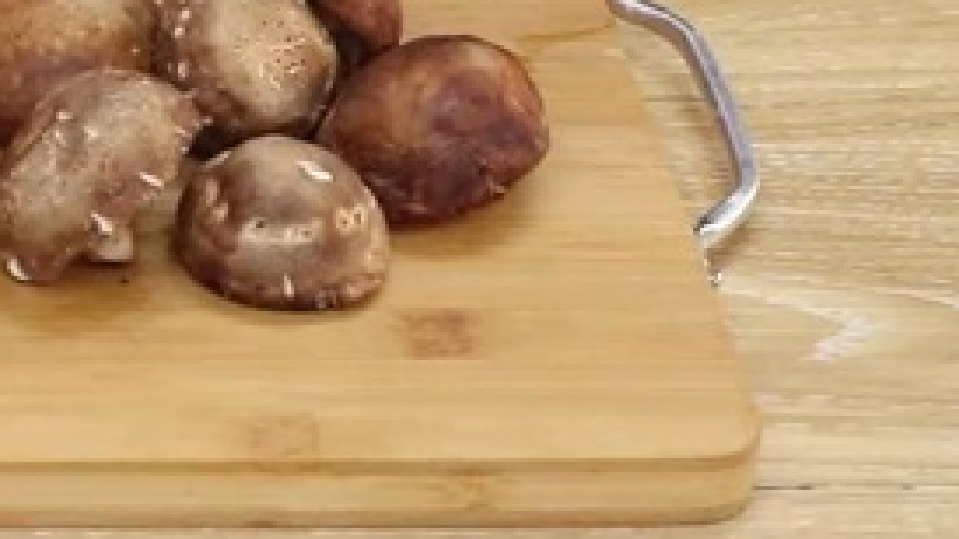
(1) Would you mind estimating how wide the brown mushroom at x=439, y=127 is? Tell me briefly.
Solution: Roughly 4.9 cm.
